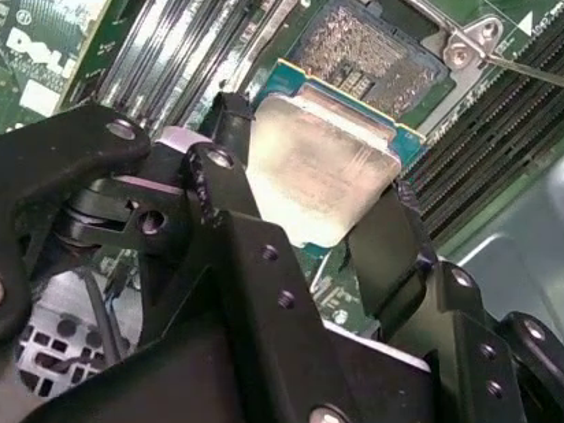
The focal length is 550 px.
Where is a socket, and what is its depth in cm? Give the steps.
Location: (367, 49)
Edges: (309, 22), (424, 96)
Apparent size = sqrt((424 - 309)^2 + (96 - 22)^2) = 137 px
Actual size: about 5.1 cm
Depth = focal length * actual size / apparent size = 550 * 5.1 / 137 = 20.5 cm
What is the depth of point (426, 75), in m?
0.195
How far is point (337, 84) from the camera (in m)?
0.198
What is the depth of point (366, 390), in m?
0.080
